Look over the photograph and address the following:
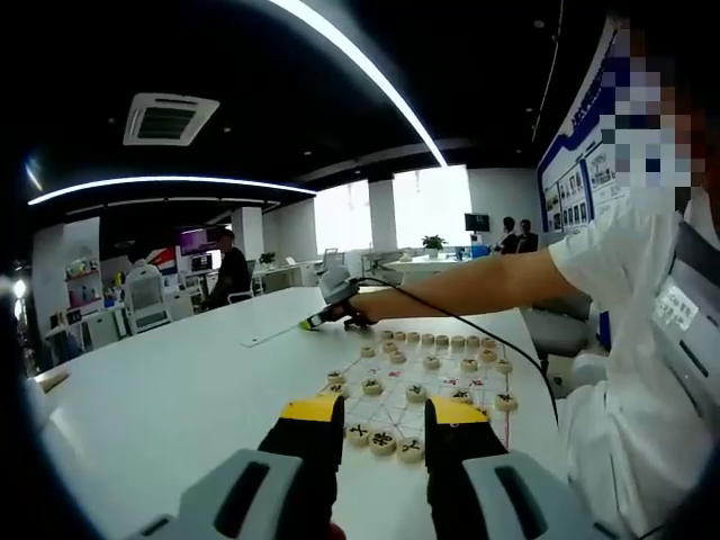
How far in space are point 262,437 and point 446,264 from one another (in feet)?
7.30

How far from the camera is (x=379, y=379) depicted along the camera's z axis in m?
0.34

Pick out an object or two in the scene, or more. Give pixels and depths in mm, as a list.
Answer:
- chessboard (444, 388): 298 mm

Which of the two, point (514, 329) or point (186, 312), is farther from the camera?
point (186, 312)

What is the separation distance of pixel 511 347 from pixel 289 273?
4336 mm

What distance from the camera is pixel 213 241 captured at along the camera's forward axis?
8.605 feet

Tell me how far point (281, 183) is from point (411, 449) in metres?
5.42

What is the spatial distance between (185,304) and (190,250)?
2.407ft

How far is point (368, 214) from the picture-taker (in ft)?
17.24

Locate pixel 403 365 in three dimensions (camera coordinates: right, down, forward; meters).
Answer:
(0.044, 0.122, 0.380)

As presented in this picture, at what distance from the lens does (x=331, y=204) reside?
18.476 feet

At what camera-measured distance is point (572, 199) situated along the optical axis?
2.12m

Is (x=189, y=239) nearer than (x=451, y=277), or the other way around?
(x=451, y=277)

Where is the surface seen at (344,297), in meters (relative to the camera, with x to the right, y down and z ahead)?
(-0.071, 0.015, 0.525)

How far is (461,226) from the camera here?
4.38 meters

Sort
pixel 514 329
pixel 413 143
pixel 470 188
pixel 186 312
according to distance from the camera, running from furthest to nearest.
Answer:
pixel 470 188, pixel 413 143, pixel 186 312, pixel 514 329

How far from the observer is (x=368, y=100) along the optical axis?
2.28m

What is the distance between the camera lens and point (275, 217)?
6.38 meters
